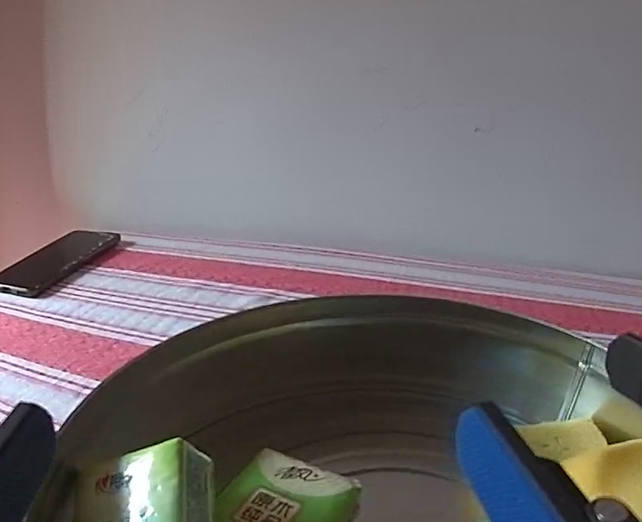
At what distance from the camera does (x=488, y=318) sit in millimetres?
257

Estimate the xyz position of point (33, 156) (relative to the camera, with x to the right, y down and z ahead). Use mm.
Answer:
(-382, -143, 575)

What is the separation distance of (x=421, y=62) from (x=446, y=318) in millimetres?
300

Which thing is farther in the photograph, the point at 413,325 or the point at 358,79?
the point at 358,79

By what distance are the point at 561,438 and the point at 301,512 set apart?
5.24 inches

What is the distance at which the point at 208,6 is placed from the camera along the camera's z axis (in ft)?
1.55

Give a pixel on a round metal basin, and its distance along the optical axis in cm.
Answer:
(350, 328), 26.6 cm

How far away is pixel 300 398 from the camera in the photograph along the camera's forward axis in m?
0.26

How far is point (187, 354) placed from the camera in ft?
0.72

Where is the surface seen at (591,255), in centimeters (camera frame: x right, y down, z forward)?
(30.0, -0.6, 48.9)

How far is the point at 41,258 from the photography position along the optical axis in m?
0.46

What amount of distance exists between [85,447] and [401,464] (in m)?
0.15

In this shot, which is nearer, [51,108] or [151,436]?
[151,436]

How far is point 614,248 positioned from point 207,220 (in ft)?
1.53

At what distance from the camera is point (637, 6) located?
0.39m

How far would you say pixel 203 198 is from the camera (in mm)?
553

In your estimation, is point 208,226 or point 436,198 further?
point 208,226

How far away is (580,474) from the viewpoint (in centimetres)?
15.7

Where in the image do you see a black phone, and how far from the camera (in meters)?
(54, 264), 0.444 meters
